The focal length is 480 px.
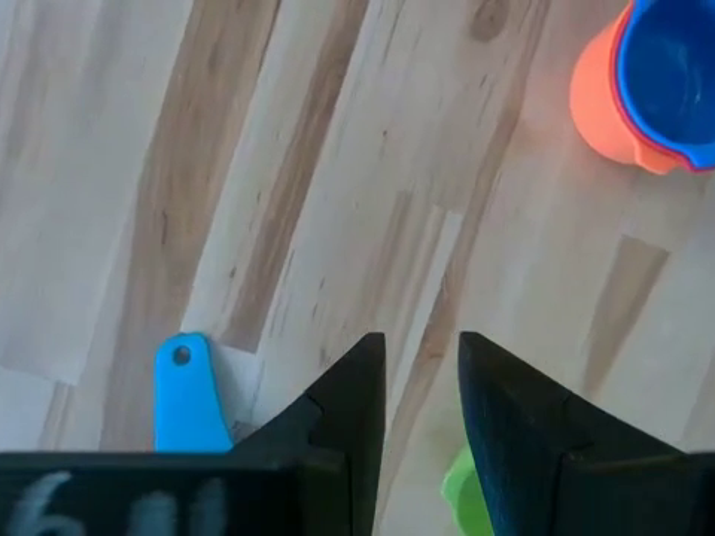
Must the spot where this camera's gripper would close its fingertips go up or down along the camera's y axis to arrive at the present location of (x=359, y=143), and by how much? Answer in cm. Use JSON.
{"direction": "up", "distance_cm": 8.9}

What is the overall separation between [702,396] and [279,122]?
11.92 inches

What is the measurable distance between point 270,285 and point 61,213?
11.9 cm

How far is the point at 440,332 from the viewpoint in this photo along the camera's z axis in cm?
27.9

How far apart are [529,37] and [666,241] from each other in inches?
5.67

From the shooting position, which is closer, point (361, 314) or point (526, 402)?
point (526, 402)

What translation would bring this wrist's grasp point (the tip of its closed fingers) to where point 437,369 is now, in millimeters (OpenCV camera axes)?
(31, 40, 172)

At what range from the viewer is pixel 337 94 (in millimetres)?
267

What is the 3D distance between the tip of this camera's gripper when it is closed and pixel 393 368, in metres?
0.176

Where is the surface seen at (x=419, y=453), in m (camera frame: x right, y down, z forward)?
(0.037, 0.111, 0.284)

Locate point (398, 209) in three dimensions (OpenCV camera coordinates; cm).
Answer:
(2.3, -3.3, 27.2)

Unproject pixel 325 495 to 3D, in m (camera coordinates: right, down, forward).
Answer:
(-0.003, 0.021, 0.045)

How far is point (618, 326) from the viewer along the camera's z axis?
28.0cm

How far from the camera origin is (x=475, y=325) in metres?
0.279

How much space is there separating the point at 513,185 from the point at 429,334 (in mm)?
98

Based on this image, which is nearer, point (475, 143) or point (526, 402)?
point (526, 402)

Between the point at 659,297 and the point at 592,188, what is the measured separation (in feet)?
0.257

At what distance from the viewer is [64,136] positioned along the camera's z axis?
0.266 metres

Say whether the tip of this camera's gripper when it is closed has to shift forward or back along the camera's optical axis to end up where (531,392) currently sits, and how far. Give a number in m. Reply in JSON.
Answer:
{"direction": "back", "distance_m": 0.034}

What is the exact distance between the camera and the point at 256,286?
0.901 ft

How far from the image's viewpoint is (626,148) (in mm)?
232

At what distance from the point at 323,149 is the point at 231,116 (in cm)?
5.3

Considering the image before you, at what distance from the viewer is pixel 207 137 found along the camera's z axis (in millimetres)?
268

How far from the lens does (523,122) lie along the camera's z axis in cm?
26.9
